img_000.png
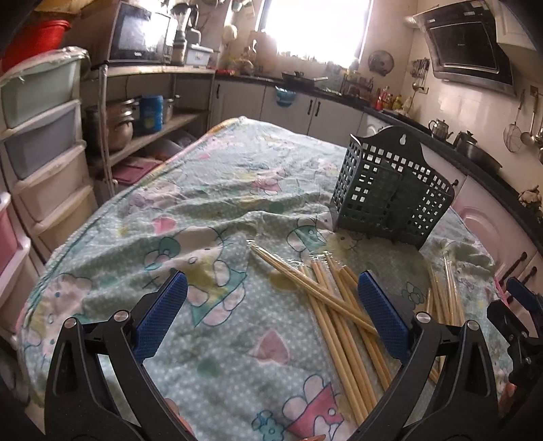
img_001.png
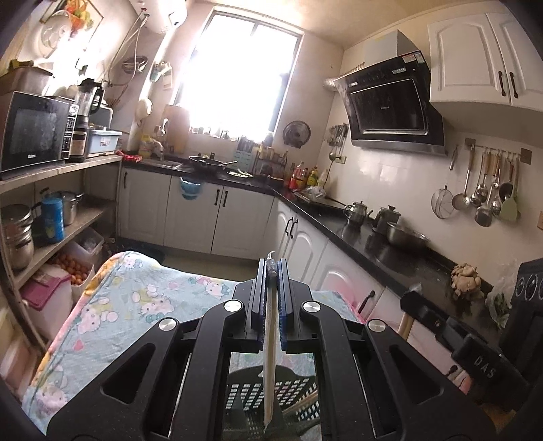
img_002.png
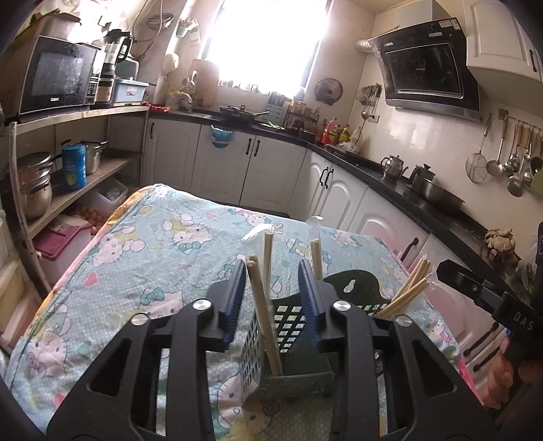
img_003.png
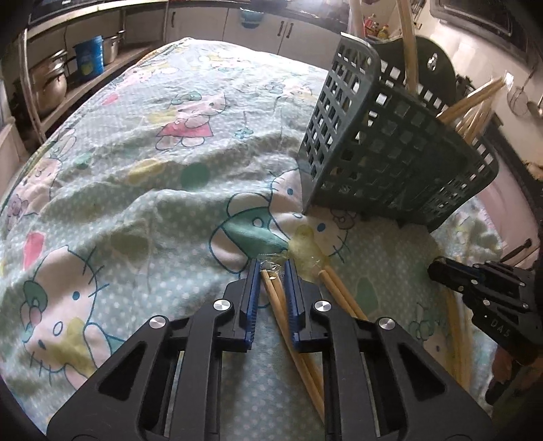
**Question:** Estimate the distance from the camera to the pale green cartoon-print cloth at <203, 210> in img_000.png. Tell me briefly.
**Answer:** It's 25.9 cm away.

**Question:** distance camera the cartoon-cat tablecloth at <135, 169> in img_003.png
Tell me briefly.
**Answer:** Approximately 13.0 cm.

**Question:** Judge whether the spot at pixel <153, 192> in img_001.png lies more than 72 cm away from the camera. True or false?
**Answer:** true

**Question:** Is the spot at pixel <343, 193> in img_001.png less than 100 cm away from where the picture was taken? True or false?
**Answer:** false

